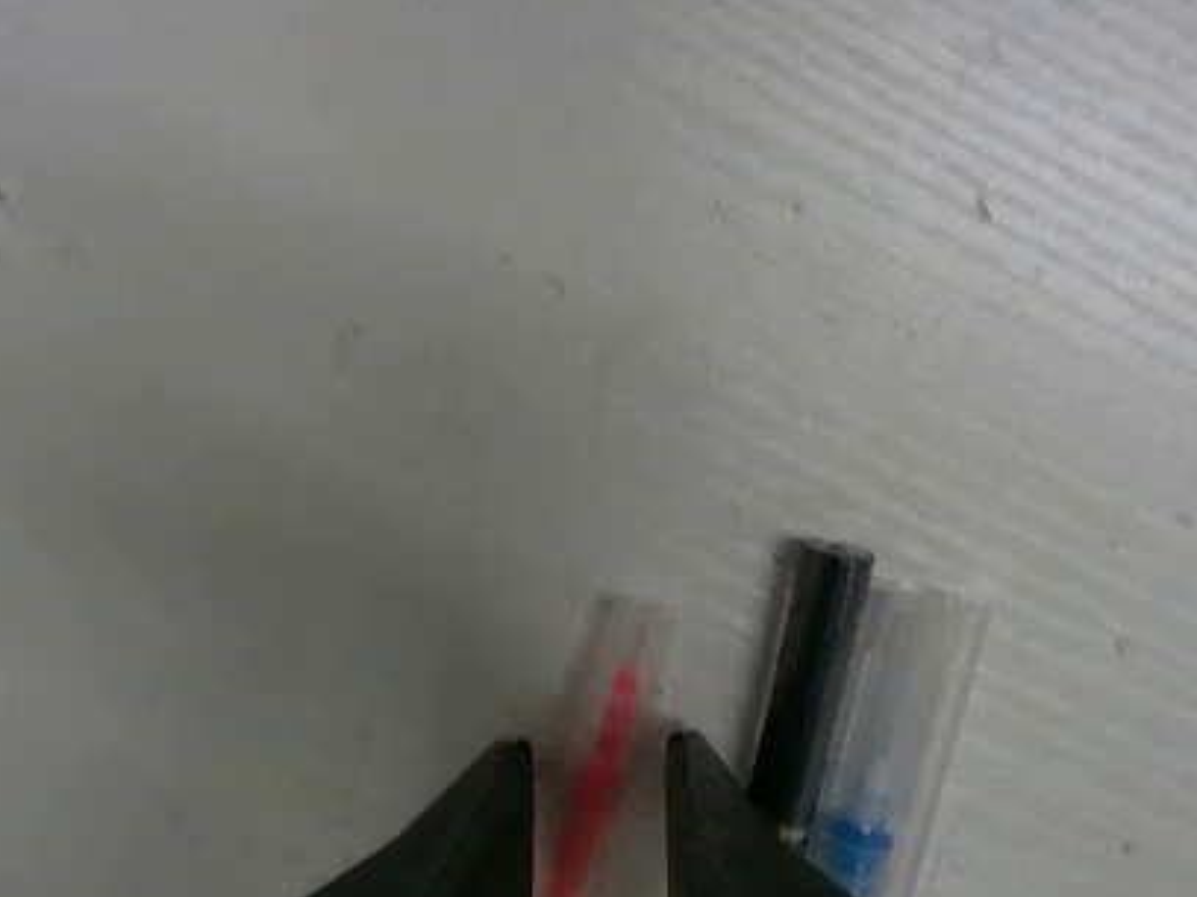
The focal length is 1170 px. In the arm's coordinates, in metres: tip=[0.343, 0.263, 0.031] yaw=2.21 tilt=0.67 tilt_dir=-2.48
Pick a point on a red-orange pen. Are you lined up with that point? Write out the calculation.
Red-orange pen: at (607, 689)
Spot straight below the gripper: (600, 754)
Gap right in the picture ≈ 0.001 m
Gap up in the picture ≈ 0.008 m
Picture right, in the arm's axes = (cos(yaw), sin(yaw)) = (cos(2.21), sin(2.21)) = (-0.597, 0.803)
Picture up, in the arm's axes = (-sin(yaw), cos(yaw)) = (-0.803, -0.597)
Move = gap right × picture right + gap up × picture up = 0.001 × (-0.597, 0.803) + 0.008 × (-0.803, -0.597) = (-0.007, -0.004) m
Target = tip + move = (0.343, 0.263) + (-0.007, -0.004) = (0.336, 0.259) m
Distance to move = √((-0.007)² + (-0.004)²) = 0.008 m
Lined up (within 0.02 m)? 0.008 < 0.02, so yes
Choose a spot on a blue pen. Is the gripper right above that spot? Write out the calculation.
Blue pen: at (904, 733)
Spot straight below the gripper: (600, 754)
Gap right in the picture ≈ 0.038 m
Gap up in the picture ≈ 0.003 m
Picture right, in the arm's axes = (cos(yaw), sin(yaw)) = (cos(2.21), sin(2.21)) = (-0.597, 0.803)
Picture up, in the arm's axes = (-sin(yaw), cos(yaw)) = (-0.803, -0.597)
Move = gap right × picture right + gap up × picture up = 0.038 × (-0.597, 0.803) + 0.003 × (-0.803, -0.597) = (-0.025, 0.029) m
Target = tip + move = (0.343, 0.263) + (-0.025, 0.029) = (0.318, 0.292) m
Distance to move = √((-0.025)² + 0.029²) = 0.038 m
Lined up (within 0.02 m)? 0.038 ≥ 0.02, so no
